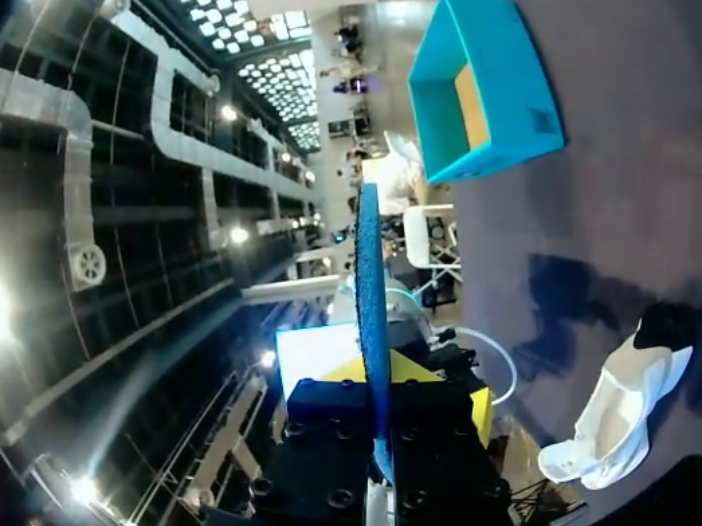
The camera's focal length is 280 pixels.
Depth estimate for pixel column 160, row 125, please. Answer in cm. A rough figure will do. Roughly 413 cm.
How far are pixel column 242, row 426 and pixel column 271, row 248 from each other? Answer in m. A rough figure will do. Approximately 4.72 m.
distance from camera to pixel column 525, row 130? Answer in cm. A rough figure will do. Close to 31 cm.
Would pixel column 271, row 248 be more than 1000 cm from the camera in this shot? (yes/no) No
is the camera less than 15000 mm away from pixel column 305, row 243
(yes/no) Yes
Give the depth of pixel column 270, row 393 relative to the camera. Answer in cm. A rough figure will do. Somewhere near 647 cm.
